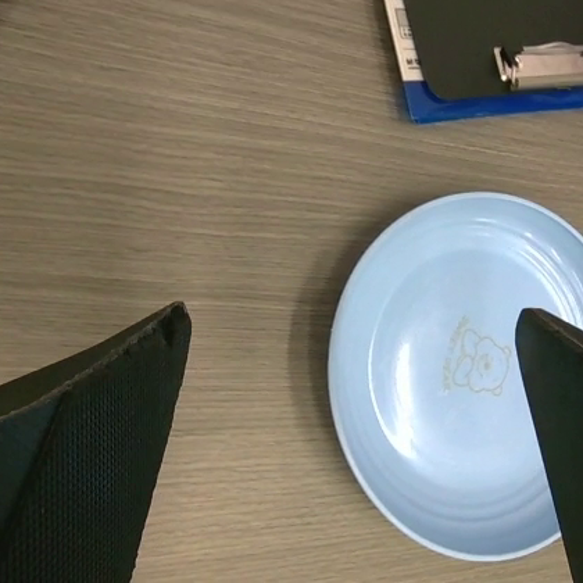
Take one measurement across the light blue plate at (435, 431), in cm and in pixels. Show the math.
Physical size ~ 18.8 cm
Opposite edges: (405, 532), (532, 204)
Size in pixels = sqrt((532 - 405)**2 + (532 - 204)**2) = 352 px
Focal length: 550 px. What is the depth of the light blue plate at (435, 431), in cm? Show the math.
Depth = focal length * physical size / size in pixels = 550 * 18.8 / 352 = 29.4 cm
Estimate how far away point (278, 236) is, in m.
0.287
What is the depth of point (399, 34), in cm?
31.4
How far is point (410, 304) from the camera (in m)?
0.302
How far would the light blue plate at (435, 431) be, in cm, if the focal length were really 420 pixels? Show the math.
Depth = focal length * physical size / size in pixels = 420 * 18.8 / 352 = 22.4 cm
